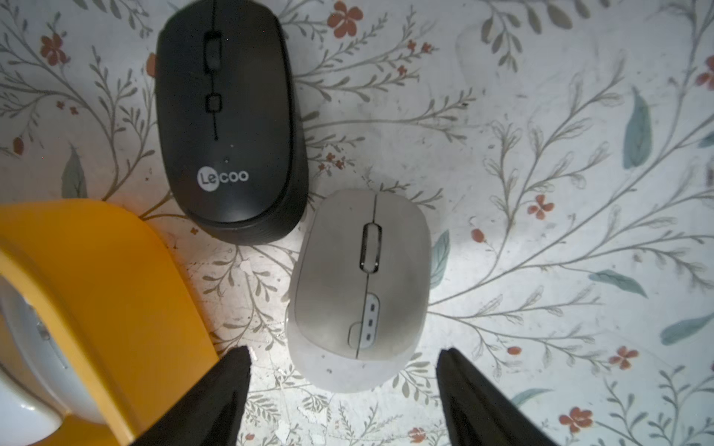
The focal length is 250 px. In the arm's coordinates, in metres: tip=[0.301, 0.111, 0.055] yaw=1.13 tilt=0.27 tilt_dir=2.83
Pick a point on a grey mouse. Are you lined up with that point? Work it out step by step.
Grey mouse: pixel (361, 285)
Going straight down, the gripper lands at: (349, 338)
Error right in the image: about 0.005 m
Error up in the image: about 0.021 m
Image right, in the arm's axes = (cos(yaw), sin(yaw)) = (cos(1.13), sin(1.13)) = (0.427, 0.904)
Image up, in the arm's axes = (-sin(yaw), cos(yaw)) = (-0.904, 0.427)
Move = error right * image right + error up * image up = 0.005 * (0.427, 0.904) + 0.021 * (-0.904, 0.427) = (-0.017, 0.013) m
Target = tip + move = (0.301, 0.111) + (-0.017, 0.013) = (0.284, 0.124) m
Distance to move = sqrt((-0.017)^2 + 0.013^2) = 0.021 m
Lined up (within 0.02 m)? 0.021 >= 0.02, so no
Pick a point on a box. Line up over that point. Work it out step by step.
Box: pixel (97, 270)
Going straight down, the gripper lands at: (349, 338)
Error right in the image: about -0.095 m
Error up in the image: about 0.030 m
Image right, in the arm's axes = (cos(yaw), sin(yaw)) = (cos(1.13), sin(1.13)) = (0.427, 0.904)
Image up, in the arm's axes = (-sin(yaw), cos(yaw)) = (-0.904, 0.427)
Move = error right * image right + error up * image up = -0.095 * (0.427, 0.904) + 0.030 * (-0.904, 0.427) = (-0.068, -0.073) m
Target = tip + move = (0.301, 0.111) + (-0.068, -0.073) = (0.233, 0.038) m
Distance to move = sqrt((-0.068)^2 + (-0.073)^2) = 0.100 m
Lined up before moving (within 0.02 m)? 0.100 >= 0.02, so no
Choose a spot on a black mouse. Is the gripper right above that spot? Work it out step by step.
Black mouse: pixel (227, 116)
Going straight down, the gripper lands at: (349, 338)
Error right in the image: about -0.052 m
Error up in the image: about 0.086 m
Image right, in the arm's axes = (cos(yaw), sin(yaw)) = (cos(1.13), sin(1.13)) = (0.427, 0.904)
Image up, in the arm's axes = (-sin(yaw), cos(yaw)) = (-0.904, 0.427)
Move = error right * image right + error up * image up = -0.052 * (0.427, 0.904) + 0.086 * (-0.904, 0.427) = (-0.100, -0.010) m
Target = tip + move = (0.301, 0.111) + (-0.100, -0.010) = (0.201, 0.101) m
Distance to move = sqrt((-0.100)^2 + (-0.010)^2) = 0.100 m
Lined up (within 0.02 m)? 0.100 >= 0.02, so no
